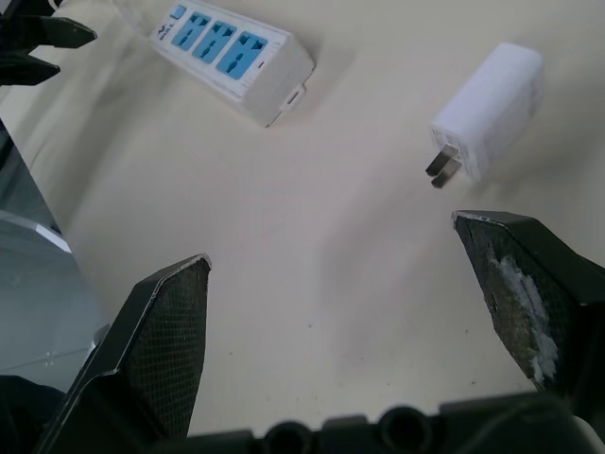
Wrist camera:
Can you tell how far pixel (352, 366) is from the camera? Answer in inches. approximately 6.2 inches
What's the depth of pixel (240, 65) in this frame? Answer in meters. approximately 0.228 meters
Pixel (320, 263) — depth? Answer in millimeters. approximately 186 millimeters
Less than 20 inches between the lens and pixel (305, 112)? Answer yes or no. yes
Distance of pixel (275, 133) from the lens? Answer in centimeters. approximately 24.0 centimeters
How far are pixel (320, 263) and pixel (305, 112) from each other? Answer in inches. approximately 4.0 inches
